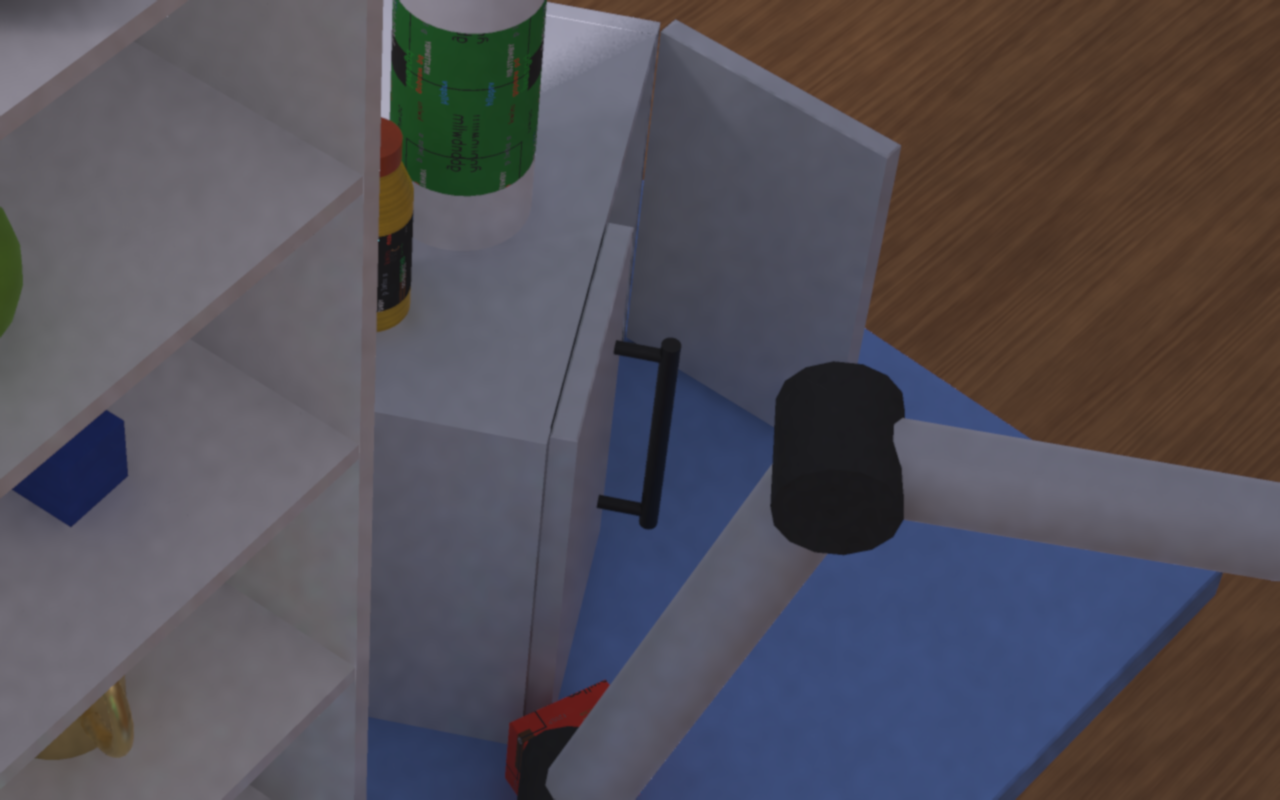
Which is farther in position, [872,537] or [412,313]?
[412,313]

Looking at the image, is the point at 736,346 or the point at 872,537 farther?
the point at 736,346

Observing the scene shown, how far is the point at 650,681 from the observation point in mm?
1402

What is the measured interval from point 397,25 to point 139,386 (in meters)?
0.236

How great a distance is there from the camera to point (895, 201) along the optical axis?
3.248 m

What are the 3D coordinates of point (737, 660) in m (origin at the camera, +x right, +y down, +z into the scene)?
(0.045, 0.121, 1.382)

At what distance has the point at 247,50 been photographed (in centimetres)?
121.1

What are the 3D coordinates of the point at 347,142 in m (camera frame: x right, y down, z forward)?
(-0.118, -0.104, 1.207)

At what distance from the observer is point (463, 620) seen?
1582 millimetres

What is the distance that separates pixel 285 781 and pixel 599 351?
0.293m

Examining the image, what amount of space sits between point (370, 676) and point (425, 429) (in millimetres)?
215

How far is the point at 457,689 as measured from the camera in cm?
162.9

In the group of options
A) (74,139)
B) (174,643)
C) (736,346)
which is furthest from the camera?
(736,346)

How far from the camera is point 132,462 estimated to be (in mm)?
1322

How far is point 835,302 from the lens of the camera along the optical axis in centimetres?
172.1

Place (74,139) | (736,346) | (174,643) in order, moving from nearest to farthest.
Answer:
1. (74,139)
2. (174,643)
3. (736,346)

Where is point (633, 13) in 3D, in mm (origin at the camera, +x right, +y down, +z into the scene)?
(-7, -443, 3419)

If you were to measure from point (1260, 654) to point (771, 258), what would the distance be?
1.294 m

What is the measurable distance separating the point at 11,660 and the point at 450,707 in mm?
431

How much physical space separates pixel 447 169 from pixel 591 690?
0.306 m

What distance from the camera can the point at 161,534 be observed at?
4.254 ft

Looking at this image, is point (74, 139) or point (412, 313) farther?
point (412, 313)

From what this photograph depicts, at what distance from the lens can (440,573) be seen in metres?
1.556
